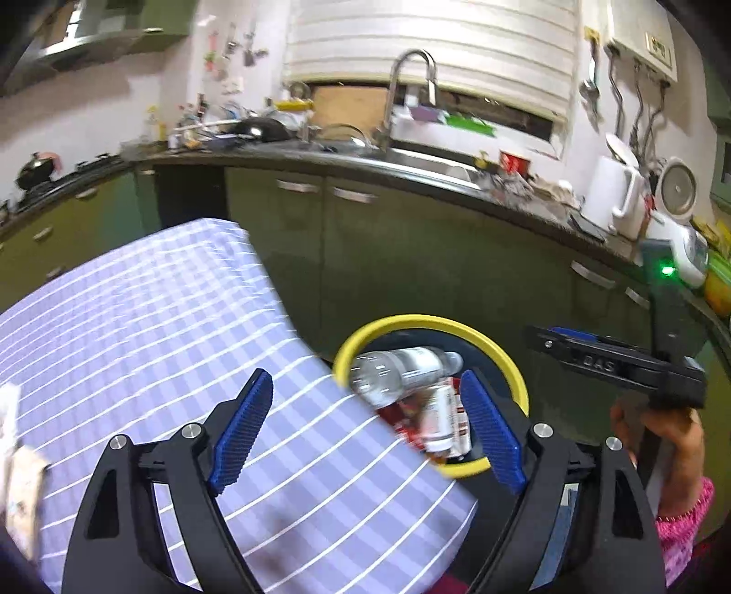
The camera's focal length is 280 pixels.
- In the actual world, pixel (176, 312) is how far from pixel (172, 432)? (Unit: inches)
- 6.2 in
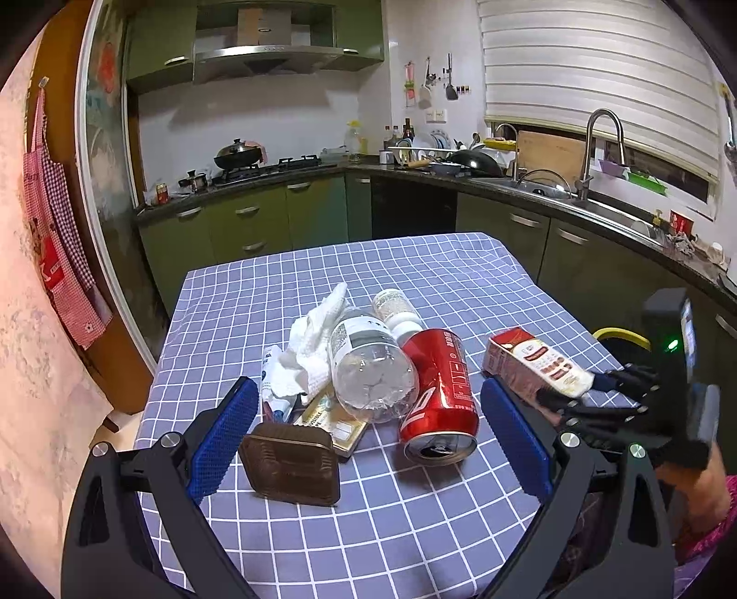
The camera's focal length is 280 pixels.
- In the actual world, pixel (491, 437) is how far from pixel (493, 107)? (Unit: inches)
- 68.4 in
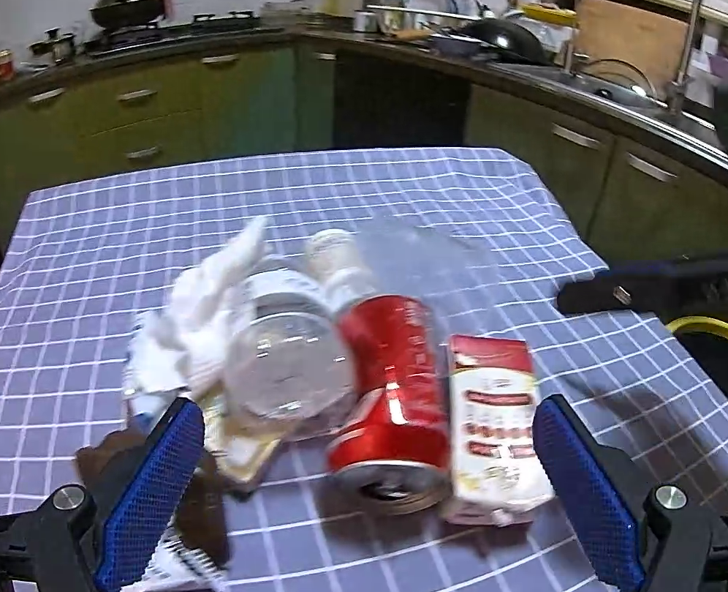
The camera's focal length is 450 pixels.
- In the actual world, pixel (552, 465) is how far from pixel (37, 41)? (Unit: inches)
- 71.4 in
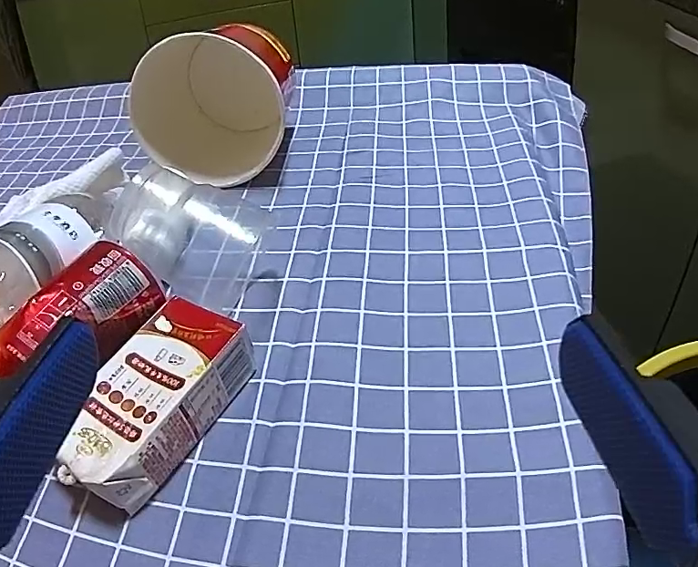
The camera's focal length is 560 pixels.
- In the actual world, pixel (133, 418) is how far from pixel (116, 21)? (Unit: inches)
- 62.3 in
